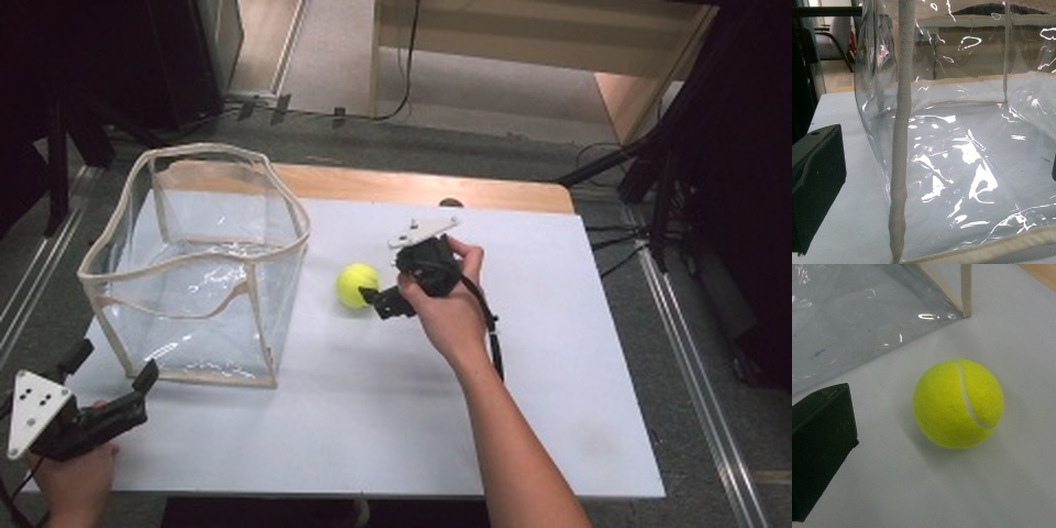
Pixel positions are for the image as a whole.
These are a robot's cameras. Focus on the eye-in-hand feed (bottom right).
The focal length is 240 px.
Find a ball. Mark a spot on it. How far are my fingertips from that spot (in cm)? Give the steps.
Where the fingertips would meet: pixel (973, 409), depth ~ 11.2 cm
Ball: pixel (958, 403), depth ~ 15.1 cm
Ahead = object depth - fingertip depth = 15.1 - 11.2 = 3.9 cm
Right of the fingertips ~ -0.6 cm
Down from the fingertips ~ -0.2 cm
Straight-line distance = sqrt(ahead**2 + right**2 + down**2) = sqrt(3.9**2 + (-0.6)**2 + (-0.2)**2) = 4.0 cm
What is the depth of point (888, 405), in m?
0.214
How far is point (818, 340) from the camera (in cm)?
24.3
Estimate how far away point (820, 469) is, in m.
0.068
